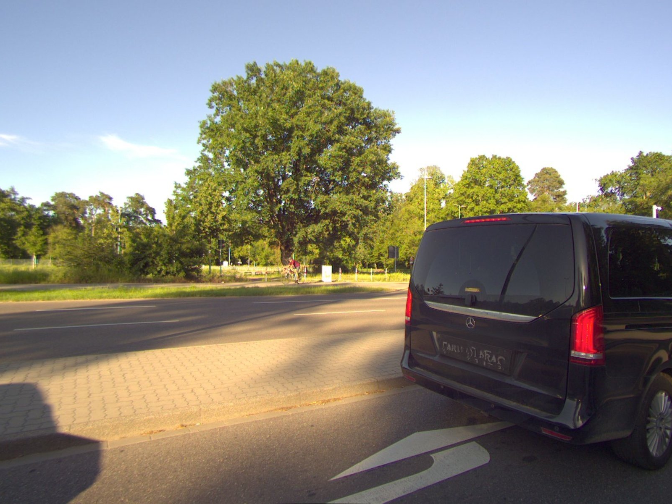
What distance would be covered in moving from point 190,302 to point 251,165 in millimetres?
22921

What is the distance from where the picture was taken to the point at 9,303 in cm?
1160

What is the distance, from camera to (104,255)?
904 inches

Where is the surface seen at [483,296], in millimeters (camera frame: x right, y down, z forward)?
(1128, 332, 3210)

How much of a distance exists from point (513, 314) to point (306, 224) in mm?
38035

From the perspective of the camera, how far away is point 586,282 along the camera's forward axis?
2.75 m

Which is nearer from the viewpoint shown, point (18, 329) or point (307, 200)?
point (18, 329)

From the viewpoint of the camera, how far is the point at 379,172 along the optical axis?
137 ft

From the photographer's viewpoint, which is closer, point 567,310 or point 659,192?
point 567,310

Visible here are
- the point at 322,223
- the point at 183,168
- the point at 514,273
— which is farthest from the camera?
the point at 183,168

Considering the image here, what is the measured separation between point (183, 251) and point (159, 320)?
1704cm

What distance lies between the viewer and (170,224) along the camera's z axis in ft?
81.2

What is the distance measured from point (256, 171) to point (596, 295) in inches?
1386

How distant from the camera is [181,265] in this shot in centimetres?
2396

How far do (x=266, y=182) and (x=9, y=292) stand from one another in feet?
88.0

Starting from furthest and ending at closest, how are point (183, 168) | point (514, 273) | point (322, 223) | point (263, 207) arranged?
point (183, 168)
point (322, 223)
point (263, 207)
point (514, 273)

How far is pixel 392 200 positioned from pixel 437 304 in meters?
36.2

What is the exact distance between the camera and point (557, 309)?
282 cm

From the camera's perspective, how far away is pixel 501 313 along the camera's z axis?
308cm

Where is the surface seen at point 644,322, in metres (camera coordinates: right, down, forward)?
(2.11, 0.46, 2.88)

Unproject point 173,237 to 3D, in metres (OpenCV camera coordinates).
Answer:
(-9.66, -0.83, 24.25)

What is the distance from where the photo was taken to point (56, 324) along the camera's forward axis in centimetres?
801

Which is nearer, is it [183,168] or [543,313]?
[543,313]
